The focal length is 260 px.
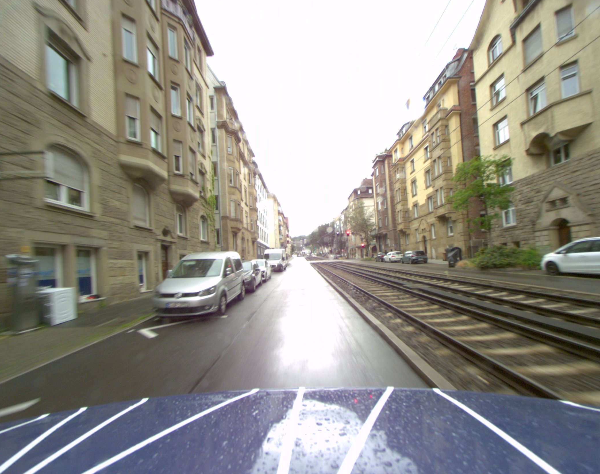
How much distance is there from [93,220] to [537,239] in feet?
80.5

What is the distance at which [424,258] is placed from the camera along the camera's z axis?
26760mm

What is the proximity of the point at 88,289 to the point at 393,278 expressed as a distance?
548 inches

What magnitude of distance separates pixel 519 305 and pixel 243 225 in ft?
94.2

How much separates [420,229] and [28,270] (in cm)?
3687

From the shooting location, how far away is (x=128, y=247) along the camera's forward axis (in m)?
10.4

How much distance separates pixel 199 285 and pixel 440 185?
28921 millimetres

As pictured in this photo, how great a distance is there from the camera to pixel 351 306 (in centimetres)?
759

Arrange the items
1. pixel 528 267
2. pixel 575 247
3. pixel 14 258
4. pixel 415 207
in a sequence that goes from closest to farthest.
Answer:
pixel 14 258 < pixel 575 247 < pixel 528 267 < pixel 415 207

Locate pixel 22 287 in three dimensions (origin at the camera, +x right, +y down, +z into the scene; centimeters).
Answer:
(-629, 115, 593)

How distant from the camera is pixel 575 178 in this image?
15359 millimetres

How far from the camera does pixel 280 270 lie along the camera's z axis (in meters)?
26.1

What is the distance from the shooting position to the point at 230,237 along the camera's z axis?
1003 inches

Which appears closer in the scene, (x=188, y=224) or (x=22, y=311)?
(x=22, y=311)

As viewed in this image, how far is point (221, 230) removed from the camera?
25.1 m

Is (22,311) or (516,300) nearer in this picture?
(22,311)

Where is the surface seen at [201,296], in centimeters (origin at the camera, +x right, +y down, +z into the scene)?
(-244, 148, 643)

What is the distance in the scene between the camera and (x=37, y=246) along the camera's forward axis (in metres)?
6.93

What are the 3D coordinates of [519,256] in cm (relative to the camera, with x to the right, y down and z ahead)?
(1285, 118, 1509)

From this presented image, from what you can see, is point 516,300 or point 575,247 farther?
point 575,247

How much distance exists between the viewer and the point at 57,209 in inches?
299

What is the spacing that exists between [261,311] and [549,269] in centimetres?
1329

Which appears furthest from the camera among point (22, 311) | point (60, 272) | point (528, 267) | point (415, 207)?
point (415, 207)
